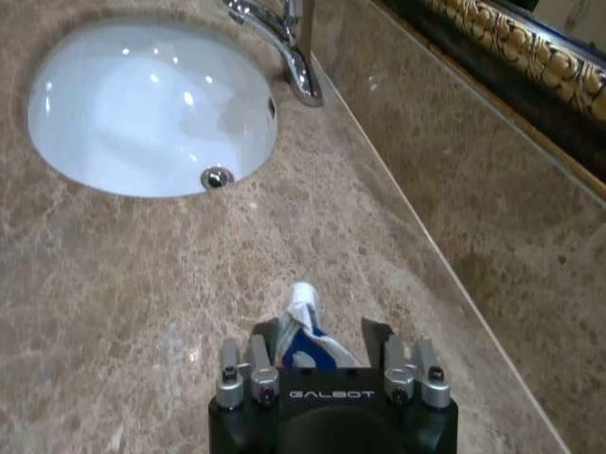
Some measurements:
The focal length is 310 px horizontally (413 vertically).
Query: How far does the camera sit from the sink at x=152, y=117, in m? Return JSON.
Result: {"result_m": 0.544}
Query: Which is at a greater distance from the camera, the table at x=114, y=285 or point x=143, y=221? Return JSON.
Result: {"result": "point x=143, y=221"}
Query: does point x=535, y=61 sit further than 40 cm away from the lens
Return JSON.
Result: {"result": false}
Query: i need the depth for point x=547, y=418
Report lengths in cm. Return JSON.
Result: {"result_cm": 24.9}
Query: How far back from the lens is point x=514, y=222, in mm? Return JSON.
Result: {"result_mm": 267}
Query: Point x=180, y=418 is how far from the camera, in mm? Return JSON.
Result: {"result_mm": 197}
